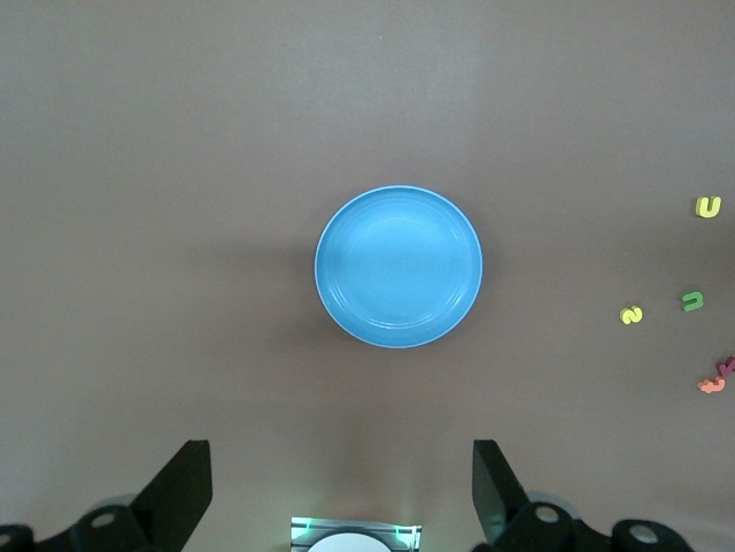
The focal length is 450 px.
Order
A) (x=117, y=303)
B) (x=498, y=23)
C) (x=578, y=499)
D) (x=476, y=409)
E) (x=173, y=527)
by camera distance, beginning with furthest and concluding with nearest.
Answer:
(x=578, y=499)
(x=476, y=409)
(x=117, y=303)
(x=498, y=23)
(x=173, y=527)

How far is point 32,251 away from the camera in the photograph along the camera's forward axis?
0.537 meters

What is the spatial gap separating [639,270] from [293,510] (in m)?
0.575

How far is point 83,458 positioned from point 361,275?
0.475 m

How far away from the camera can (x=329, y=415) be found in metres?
0.603

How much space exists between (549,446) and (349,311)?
0.345 metres

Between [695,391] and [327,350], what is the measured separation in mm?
499

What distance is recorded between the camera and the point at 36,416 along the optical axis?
601 mm

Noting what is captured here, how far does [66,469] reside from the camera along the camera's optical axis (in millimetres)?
625

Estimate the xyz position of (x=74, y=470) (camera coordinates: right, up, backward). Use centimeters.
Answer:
(-42.2, -26.9, -62.6)

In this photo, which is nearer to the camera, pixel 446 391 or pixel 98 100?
pixel 98 100

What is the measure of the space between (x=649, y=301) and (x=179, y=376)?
0.615m

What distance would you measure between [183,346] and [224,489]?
0.741ft

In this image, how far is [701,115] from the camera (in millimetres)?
499

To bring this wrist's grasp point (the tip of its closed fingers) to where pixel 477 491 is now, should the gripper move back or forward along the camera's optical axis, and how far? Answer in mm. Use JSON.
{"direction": "back", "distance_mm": 21}

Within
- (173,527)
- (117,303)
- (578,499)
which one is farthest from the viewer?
(578,499)

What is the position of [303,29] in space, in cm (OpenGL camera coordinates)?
(-7.2, 26.9, -47.2)

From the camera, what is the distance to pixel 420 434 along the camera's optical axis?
0.612 metres

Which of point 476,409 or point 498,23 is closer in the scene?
point 498,23

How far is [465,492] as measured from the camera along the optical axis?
64.0 cm

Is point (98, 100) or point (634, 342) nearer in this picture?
point (98, 100)

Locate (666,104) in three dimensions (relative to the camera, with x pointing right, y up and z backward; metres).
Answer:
(0.332, 0.199, -0.495)

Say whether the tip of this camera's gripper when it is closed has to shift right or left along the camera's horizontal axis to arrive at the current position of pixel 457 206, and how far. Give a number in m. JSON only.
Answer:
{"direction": "right", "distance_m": 0.113}

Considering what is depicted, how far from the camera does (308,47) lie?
18.80 inches

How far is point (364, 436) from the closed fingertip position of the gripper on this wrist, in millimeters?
473

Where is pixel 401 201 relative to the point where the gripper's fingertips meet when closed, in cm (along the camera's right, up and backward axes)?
(4.5, 15.4, -35.1)

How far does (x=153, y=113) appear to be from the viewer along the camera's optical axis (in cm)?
49.5
